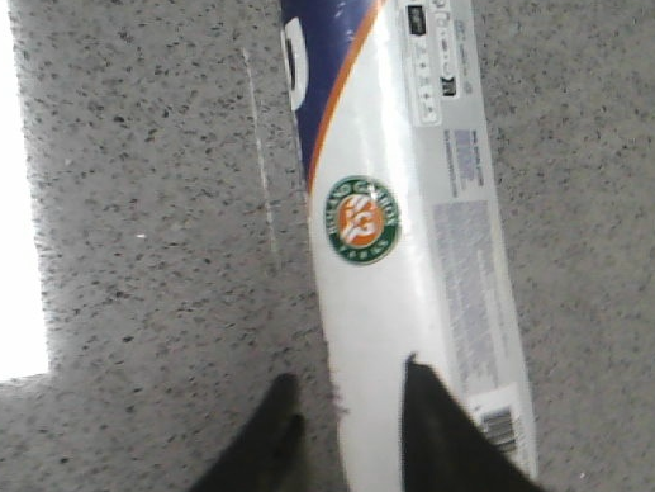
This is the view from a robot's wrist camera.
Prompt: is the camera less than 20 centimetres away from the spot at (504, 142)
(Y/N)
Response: N

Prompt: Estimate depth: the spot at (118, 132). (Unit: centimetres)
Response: 24.8 centimetres or so.

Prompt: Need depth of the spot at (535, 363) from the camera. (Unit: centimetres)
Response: The spot at (535, 363) sits about 29.8 centimetres away.

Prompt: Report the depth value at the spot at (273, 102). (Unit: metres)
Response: Its depth is about 0.266 metres.

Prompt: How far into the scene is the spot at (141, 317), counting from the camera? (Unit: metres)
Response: Its depth is about 0.247 metres.

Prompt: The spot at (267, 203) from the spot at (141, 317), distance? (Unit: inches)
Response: About 2.7 inches, straight-line.

